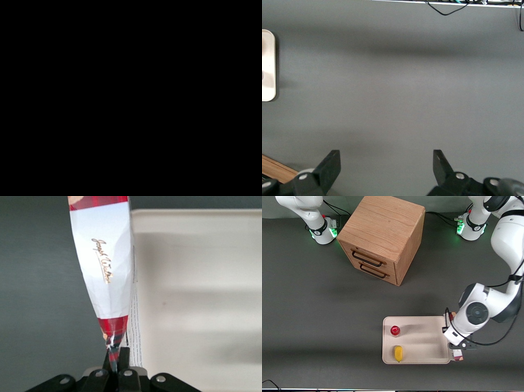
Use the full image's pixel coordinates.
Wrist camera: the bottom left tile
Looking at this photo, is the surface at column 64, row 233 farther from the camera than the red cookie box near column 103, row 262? Yes
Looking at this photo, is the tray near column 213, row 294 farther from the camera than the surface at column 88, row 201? Yes
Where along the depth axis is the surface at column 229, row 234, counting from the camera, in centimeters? In this image, the depth of the surface at column 229, row 234 is roughly 28.2 centimeters.
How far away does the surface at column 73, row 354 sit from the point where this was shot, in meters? From where the picture was taken, the surface at column 73, row 354 is about 0.316 meters away.
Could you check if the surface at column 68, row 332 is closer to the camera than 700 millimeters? Yes
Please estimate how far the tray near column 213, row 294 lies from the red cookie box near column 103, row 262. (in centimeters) The estimated distance from the red cookie box near column 103, row 262 to the tray near column 213, row 294 is 22.3 centimeters.
